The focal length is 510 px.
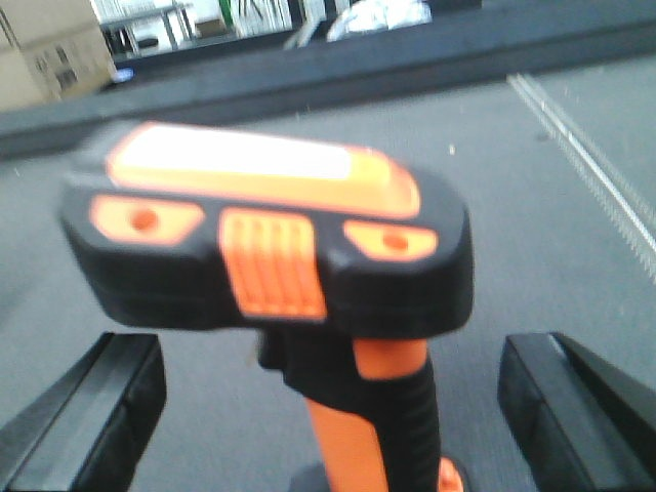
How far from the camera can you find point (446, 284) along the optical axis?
11.6 centimetres

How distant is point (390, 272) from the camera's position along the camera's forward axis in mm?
112

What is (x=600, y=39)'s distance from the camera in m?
0.65

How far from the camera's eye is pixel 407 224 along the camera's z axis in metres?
0.12

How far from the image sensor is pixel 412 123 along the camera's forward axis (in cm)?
61.5

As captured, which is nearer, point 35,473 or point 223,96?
point 35,473

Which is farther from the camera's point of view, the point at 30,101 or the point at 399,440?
the point at 30,101

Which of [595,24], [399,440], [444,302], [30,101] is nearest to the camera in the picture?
[444,302]

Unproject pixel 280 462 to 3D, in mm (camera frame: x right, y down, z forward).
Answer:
(-22, 118, 258)

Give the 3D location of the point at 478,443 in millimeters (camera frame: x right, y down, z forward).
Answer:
(74, 103, 247)

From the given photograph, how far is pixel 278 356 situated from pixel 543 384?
0.273ft

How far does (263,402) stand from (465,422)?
0.367 feet

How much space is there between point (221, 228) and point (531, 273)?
0.28m

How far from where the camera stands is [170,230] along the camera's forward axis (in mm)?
114

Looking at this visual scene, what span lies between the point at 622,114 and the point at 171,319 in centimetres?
54.5

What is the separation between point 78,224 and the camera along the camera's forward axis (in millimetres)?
114

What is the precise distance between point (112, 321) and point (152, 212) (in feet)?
1.04

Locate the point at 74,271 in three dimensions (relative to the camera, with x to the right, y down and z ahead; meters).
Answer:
(-0.229, 0.038, 0.471)

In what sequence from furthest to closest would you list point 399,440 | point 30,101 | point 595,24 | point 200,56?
1. point 200,56
2. point 30,101
3. point 595,24
4. point 399,440

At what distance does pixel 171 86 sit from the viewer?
0.74 meters

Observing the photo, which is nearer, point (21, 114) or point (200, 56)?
point (21, 114)

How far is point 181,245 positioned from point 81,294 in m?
0.37

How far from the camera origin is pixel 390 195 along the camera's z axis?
0.405 feet
